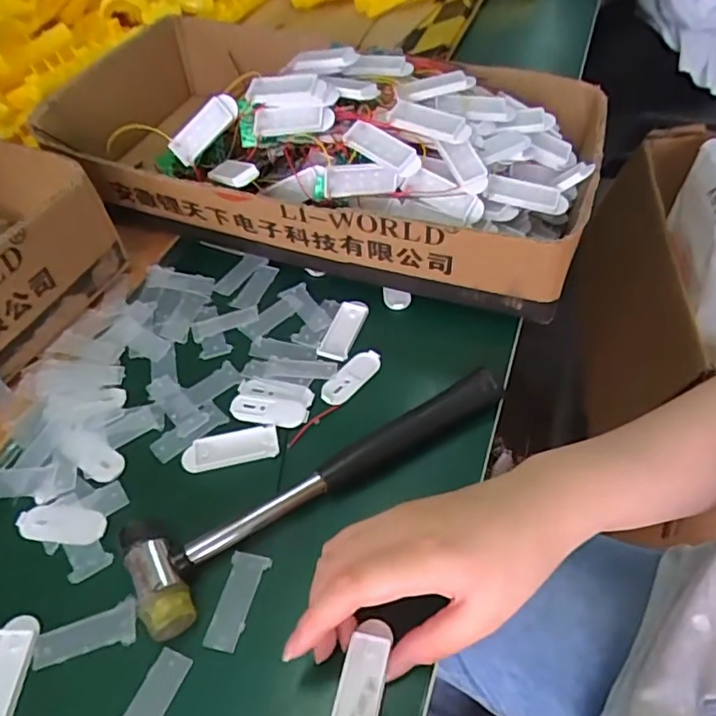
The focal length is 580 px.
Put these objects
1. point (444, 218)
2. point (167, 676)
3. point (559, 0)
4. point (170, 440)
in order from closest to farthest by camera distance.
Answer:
point (167, 676)
point (170, 440)
point (444, 218)
point (559, 0)

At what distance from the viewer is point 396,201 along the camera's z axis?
0.397 m

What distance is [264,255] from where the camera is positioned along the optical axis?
452mm

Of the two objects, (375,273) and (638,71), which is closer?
(375,273)

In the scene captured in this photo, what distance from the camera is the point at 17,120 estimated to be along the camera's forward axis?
1.684 feet

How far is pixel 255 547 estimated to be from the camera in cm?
31.4

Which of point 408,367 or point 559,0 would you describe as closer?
point 408,367

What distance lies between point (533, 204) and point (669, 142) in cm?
74.0

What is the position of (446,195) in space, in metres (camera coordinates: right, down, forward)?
(0.059, -0.109, 0.386)

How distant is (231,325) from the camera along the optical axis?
0.420 metres

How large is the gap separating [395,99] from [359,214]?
0.312 ft

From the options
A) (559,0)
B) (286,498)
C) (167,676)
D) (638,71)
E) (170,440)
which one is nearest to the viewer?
(167,676)

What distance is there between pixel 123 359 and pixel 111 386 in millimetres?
25

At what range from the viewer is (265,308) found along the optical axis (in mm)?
428

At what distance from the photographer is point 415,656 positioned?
0.266 metres

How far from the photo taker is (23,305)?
368mm

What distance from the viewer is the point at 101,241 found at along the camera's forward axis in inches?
16.26

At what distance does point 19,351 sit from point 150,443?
0.110m

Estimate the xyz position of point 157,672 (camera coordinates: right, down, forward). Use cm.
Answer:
(-9.6, 15.1, 27.9)

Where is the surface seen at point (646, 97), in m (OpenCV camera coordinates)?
(0.519, -0.468, 1.025)

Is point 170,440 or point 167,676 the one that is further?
point 170,440

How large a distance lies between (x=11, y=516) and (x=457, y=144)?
35.3 cm

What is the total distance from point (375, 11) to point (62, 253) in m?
0.547
